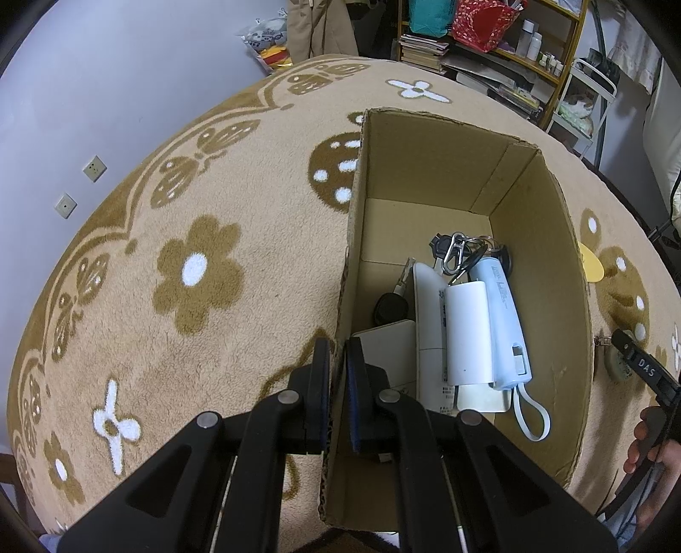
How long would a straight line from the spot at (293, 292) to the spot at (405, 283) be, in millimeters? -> The distance is about 93 mm.
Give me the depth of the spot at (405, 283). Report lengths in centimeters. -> 20.5 cm, roughly.
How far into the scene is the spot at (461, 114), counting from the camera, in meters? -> The spot at (461, 114) sits about 0.314 m away.
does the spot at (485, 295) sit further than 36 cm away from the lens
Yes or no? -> No.
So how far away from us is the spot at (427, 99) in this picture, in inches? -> 13.0 in.
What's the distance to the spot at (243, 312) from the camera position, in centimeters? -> About 21.7 cm.
